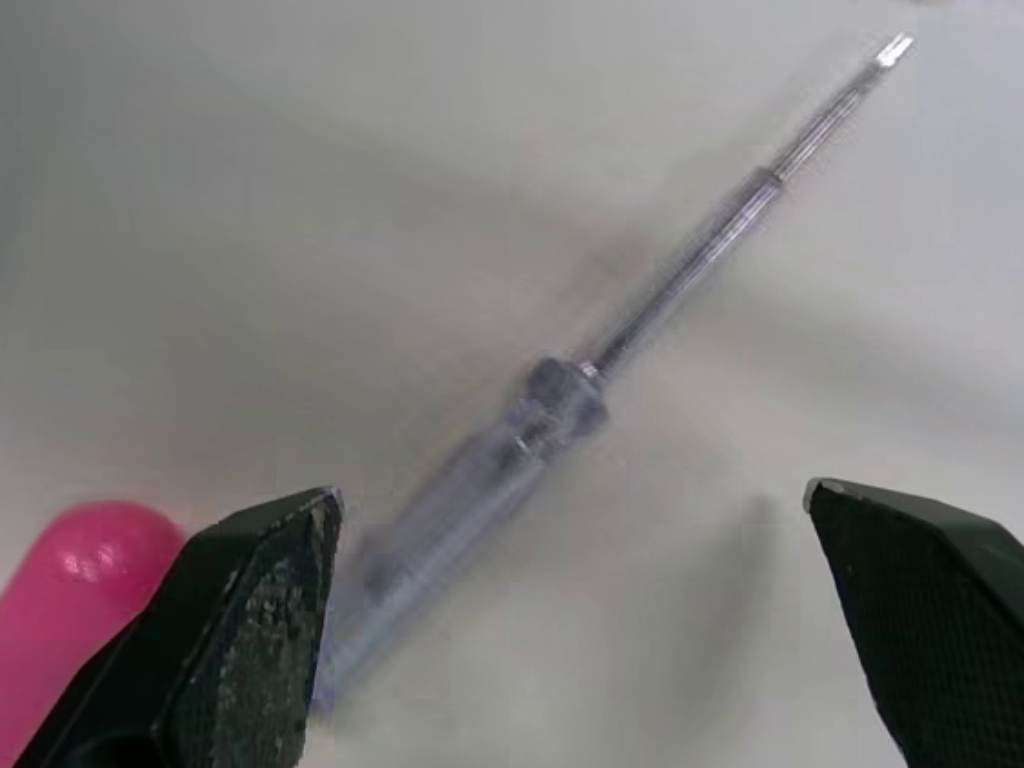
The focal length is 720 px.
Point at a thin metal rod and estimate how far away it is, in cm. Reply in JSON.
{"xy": [746, 208], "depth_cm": 9.9}
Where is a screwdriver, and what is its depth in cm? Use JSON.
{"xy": [406, 559], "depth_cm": 10.6}
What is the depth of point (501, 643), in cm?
10.8
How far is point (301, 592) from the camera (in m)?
0.084
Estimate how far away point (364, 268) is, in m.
0.101
